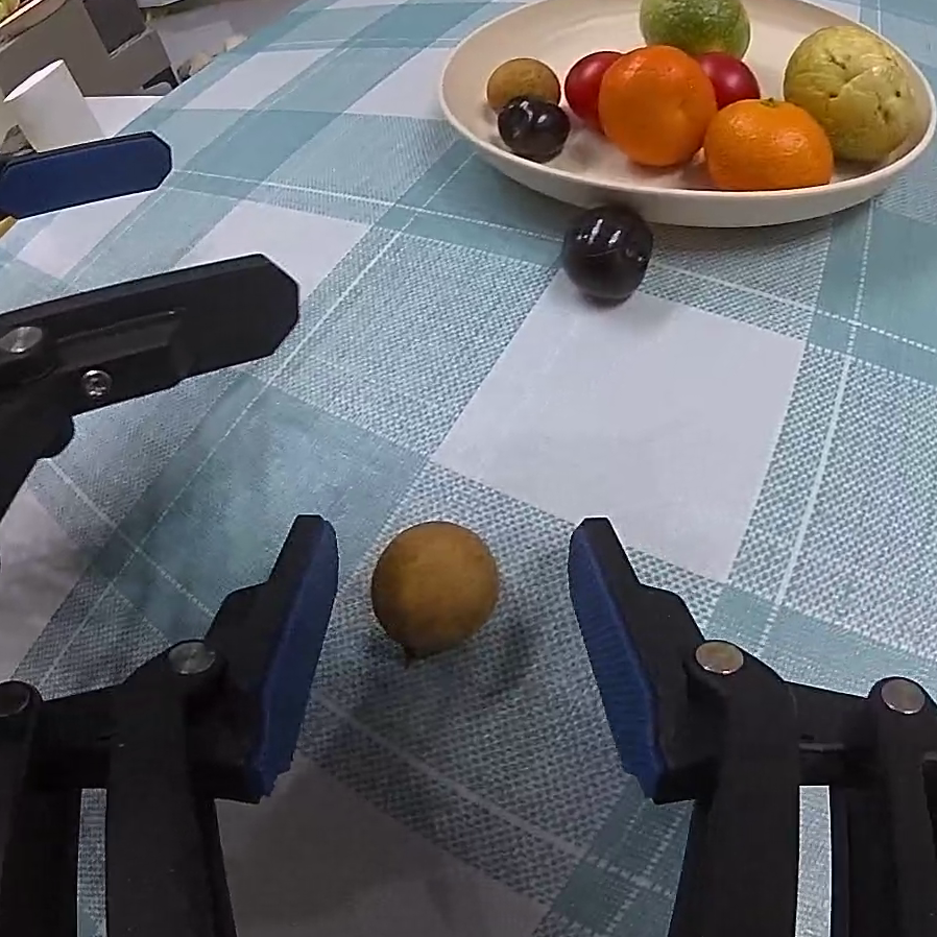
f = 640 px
spatial distance the yellow-green guava at (854, 93) to the loose longan at (433, 585): 0.186m
the loose longan depth estimate: 0.116m
closer one (the green citrus, the yellow-green guava): The yellow-green guava
